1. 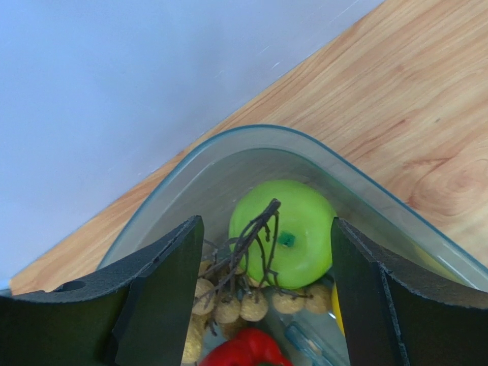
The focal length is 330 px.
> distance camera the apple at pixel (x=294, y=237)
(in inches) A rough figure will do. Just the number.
8
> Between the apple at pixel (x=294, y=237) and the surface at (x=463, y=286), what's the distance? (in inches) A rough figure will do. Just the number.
5
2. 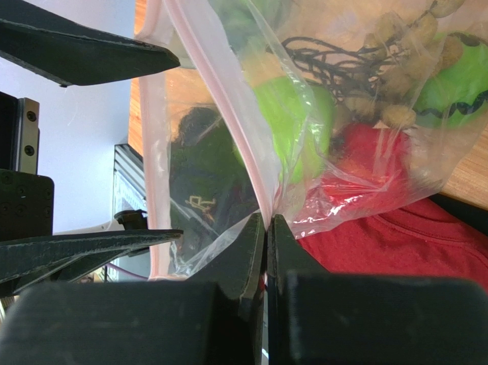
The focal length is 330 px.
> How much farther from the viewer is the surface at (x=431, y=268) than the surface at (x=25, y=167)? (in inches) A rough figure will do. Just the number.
5
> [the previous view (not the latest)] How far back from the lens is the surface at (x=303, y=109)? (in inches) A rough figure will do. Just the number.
11
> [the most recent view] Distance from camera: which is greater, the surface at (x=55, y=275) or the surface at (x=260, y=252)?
surface at (x=55, y=275)
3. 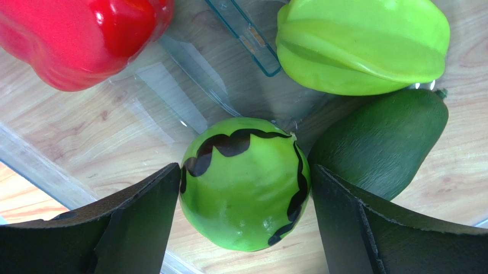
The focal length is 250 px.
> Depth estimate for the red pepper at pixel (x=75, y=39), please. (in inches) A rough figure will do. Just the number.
4
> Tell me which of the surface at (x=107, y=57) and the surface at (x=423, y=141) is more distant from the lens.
surface at (x=423, y=141)
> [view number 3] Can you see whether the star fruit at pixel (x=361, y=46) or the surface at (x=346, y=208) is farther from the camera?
star fruit at pixel (x=361, y=46)
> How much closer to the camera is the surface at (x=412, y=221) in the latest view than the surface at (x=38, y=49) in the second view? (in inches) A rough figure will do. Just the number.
4
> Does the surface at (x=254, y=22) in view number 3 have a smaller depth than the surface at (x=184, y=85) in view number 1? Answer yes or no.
Yes
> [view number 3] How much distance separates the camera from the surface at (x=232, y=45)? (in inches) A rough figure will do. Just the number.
7
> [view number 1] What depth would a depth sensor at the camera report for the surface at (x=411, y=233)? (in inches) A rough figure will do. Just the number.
7
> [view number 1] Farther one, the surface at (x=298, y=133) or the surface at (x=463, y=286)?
surface at (x=298, y=133)
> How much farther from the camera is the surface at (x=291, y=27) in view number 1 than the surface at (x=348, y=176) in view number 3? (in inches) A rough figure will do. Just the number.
4
